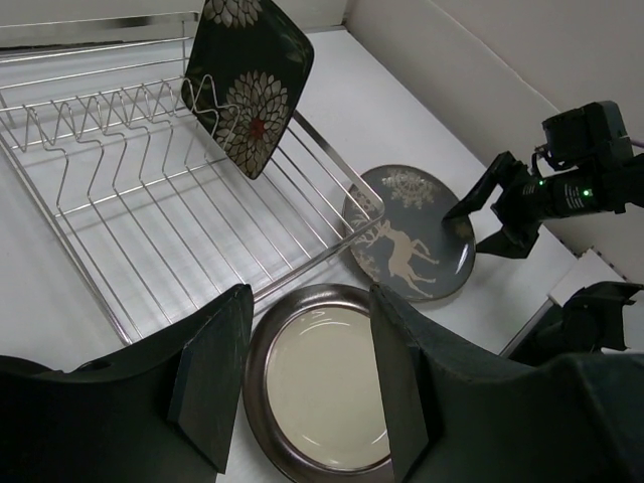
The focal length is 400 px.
Operator: By how much should the gripper move forward to bring its tips level with the rack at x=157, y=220, in mm? Return JSON.
Robot: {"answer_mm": 241}
Operator: how much do we shift the wrist sideways to center the fingers on the metal plate at x=292, y=462
(in mm) Return JSON. Count right as positive.
Robot: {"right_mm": -25}
Operator: How far is the flowered plate at x=249, y=49 from me, looking through this camera, in mm? Return JSON.
Robot: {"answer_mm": 468}
Operator: Relative to my gripper, is the rack on the left or the right? Return JSON.
Robot: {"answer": "left"}
Operator: Test item: indicate whether the flowered plate at x=249, y=49 is located left or right of the gripper. Return JSON.
Robot: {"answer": "left"}
